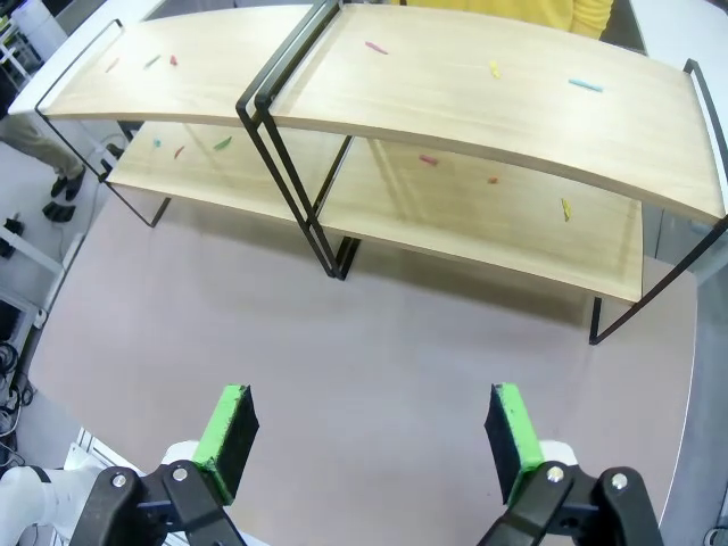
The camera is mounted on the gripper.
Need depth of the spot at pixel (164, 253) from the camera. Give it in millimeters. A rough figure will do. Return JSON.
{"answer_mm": 713}
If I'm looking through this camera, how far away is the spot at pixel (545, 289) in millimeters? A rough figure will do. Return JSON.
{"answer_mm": 576}
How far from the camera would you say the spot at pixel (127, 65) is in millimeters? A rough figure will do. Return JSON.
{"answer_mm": 427}
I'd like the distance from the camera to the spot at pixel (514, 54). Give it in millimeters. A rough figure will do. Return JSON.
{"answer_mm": 321}
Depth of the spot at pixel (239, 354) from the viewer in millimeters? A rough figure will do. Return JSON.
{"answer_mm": 612}
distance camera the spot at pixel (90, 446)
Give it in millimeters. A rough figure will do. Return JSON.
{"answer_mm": 730}
